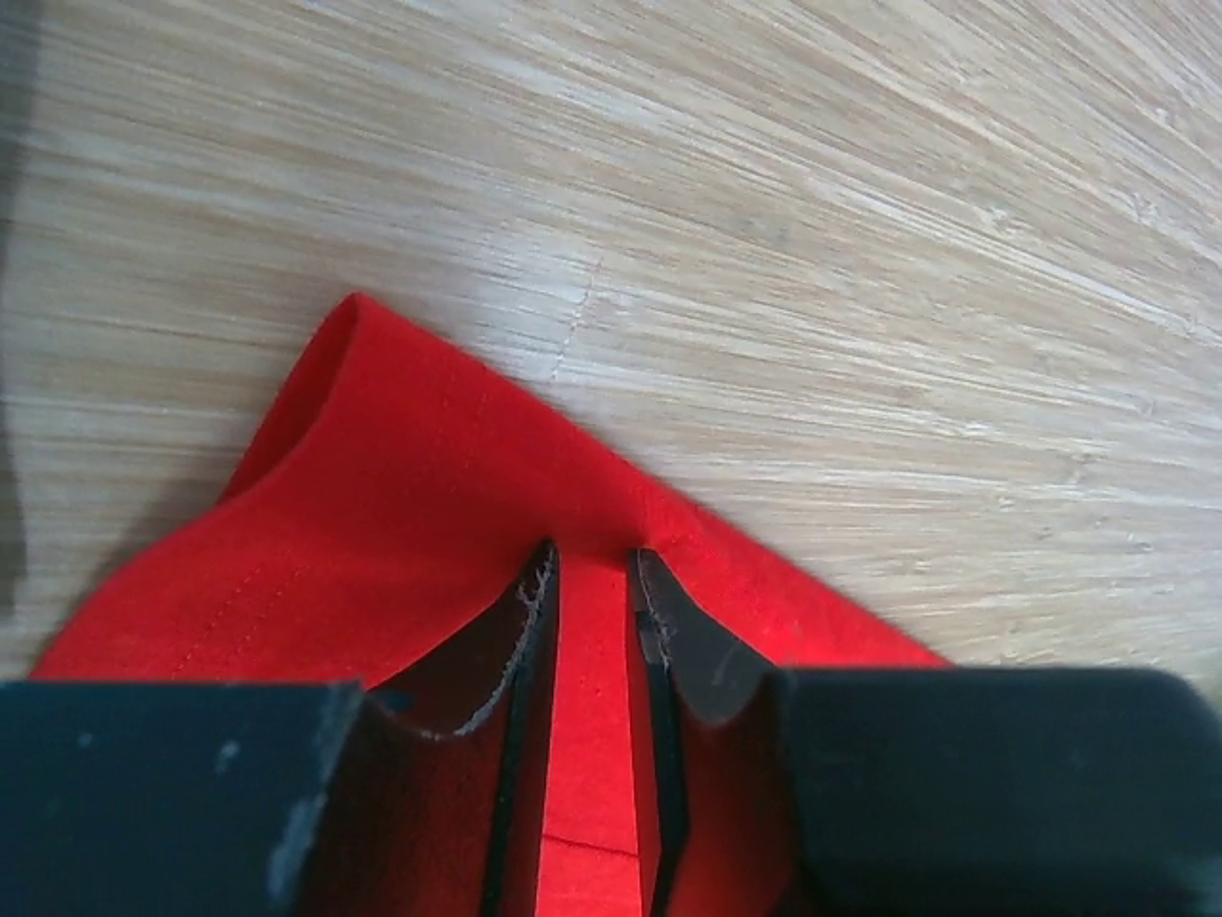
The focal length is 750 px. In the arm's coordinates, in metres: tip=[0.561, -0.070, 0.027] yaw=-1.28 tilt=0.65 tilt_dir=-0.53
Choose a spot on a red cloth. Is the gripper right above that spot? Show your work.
Red cloth: at (396, 486)
Spot straight below the gripper: (587, 546)
Gap right in the image ≈ -0.036 m
Gap up in the image ≈ 0.022 m
Image right, in the arm's axes = (cos(yaw), sin(yaw)) = (cos(-1.28), sin(-1.28)) = (0.287, -0.958)
Image up, in the arm's axes = (-sin(yaw), cos(yaw)) = (0.958, 0.287)
Move = gap right × image right + gap up × image up = -0.036 × (0.287, -0.958) + 0.022 × (0.958, 0.287) = (0.011, 0.041) m
New position = tip + move = (0.561, -0.070) + (0.011, 0.041) = (0.572, -0.029) m
Length of the move = √(0.011² + 0.041²) = 0.042 m
Lined up (within 0.02 m)? 0.042 ≥ 0.02, so no
